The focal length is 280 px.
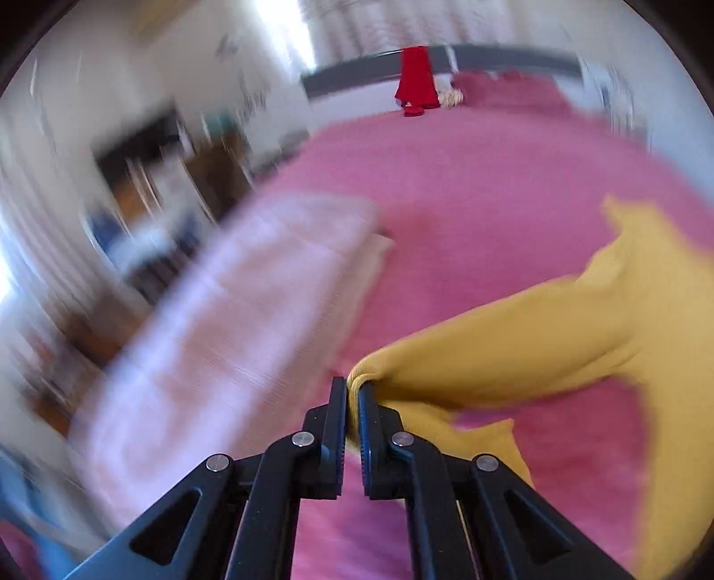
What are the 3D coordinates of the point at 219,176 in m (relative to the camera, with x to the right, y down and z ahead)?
(-0.872, -0.880, 1.497)

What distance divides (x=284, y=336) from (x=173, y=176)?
150.8 cm

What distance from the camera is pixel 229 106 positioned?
56.73 inches

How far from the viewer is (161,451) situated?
206 millimetres

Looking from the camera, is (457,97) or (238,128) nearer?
(457,97)

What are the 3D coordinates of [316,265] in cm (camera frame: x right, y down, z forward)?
(-4.4, -5.5, 31.4)

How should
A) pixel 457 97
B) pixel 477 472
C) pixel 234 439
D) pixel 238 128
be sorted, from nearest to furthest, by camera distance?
1. pixel 477 472
2. pixel 234 439
3. pixel 457 97
4. pixel 238 128

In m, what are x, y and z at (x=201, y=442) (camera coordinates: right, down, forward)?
(-0.140, 0.119, 0.210)

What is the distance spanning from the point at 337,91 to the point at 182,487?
1.90 metres

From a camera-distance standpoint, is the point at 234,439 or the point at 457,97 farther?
the point at 457,97

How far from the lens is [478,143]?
0.63 m

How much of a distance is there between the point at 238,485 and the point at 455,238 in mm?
364

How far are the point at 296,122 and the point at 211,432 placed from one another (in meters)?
1.88

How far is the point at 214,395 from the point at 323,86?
6.011 ft

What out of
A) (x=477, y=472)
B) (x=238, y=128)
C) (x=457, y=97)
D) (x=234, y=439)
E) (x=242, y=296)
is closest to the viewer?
(x=477, y=472)

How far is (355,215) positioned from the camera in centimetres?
36.2

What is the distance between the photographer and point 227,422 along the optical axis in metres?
0.22

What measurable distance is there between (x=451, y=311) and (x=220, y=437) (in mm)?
252

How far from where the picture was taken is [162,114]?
1.12 meters

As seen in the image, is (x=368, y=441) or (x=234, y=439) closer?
(x=368, y=441)

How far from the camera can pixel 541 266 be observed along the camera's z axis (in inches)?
10.83

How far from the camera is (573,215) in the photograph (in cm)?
32.8

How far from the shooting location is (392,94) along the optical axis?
1286 millimetres
